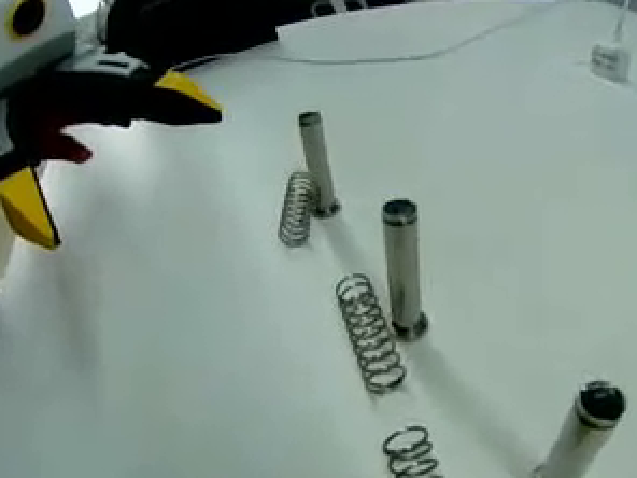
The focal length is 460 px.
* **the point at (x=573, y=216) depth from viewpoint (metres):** 0.21
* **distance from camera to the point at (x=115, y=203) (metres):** 0.32
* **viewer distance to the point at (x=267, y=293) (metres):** 0.21
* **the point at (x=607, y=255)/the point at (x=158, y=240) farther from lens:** point at (x=158, y=240)
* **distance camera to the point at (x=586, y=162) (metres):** 0.26
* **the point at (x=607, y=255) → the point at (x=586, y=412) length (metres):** 0.14
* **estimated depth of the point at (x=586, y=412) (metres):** 0.08
